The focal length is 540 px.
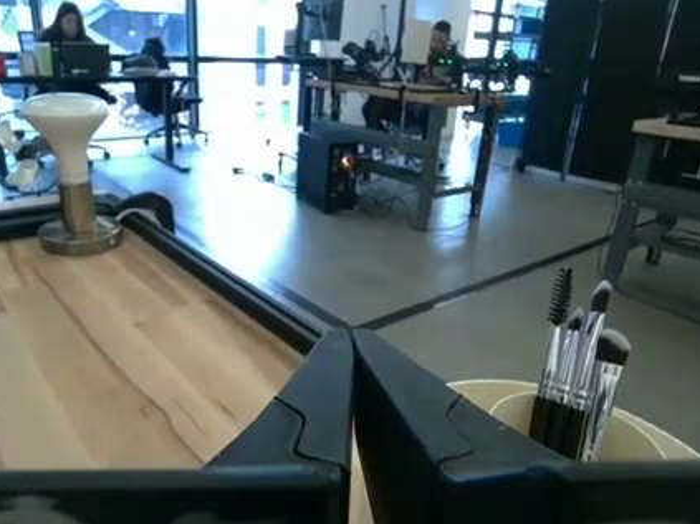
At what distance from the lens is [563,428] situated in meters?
0.219

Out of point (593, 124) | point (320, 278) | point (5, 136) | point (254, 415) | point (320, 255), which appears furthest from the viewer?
point (593, 124)

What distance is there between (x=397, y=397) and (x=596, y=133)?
5.176 meters

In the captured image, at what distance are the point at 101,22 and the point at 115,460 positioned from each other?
5125 mm

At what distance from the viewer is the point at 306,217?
3.606 meters

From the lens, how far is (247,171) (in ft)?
15.184

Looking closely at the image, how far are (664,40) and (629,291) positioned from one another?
2492mm

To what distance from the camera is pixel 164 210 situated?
75.1 centimetres

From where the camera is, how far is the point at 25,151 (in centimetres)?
334.3

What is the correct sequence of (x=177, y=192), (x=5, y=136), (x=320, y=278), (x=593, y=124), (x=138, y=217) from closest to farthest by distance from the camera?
(x=138, y=217)
(x=320, y=278)
(x=5, y=136)
(x=177, y=192)
(x=593, y=124)

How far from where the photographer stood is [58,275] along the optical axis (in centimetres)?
56.2

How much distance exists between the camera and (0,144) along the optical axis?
10.862ft

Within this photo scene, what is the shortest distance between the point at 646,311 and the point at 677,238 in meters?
0.478

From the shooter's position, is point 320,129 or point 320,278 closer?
point 320,278

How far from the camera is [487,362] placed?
209.2cm

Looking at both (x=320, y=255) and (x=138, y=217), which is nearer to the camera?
(x=138, y=217)

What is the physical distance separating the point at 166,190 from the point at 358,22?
209.6cm

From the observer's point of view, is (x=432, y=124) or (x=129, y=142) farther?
(x=129, y=142)

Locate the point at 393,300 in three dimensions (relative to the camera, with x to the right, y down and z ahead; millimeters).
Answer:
(195, 177, 2540)

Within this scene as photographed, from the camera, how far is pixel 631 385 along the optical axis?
6.622 feet

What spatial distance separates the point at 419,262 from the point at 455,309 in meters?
0.570

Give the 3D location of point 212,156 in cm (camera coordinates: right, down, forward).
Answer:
(-132.3, -101.5, 508.2)

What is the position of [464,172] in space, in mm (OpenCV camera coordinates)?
(830, -658, 4041)
